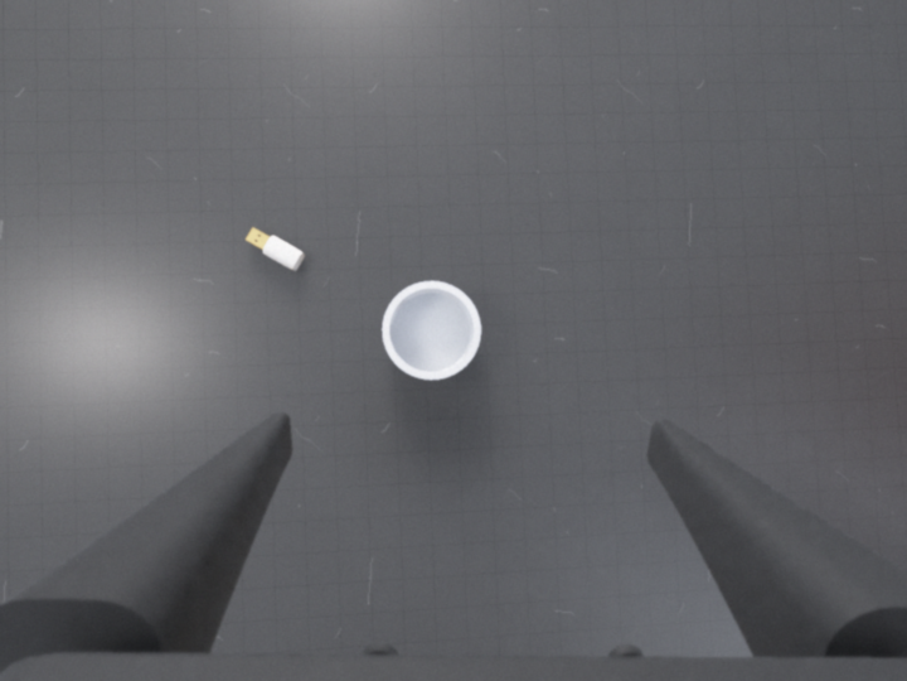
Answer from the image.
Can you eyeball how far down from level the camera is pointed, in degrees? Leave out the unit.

86

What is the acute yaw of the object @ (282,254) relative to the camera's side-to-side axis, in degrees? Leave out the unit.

29

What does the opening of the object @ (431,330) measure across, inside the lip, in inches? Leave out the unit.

1.8

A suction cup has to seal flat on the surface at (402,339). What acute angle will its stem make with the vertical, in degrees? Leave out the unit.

0

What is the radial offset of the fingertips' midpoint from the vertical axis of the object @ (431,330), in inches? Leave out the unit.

1.6

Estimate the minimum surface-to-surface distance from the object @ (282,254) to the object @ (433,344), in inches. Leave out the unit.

2.4

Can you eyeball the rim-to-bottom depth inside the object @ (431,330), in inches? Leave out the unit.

0.8

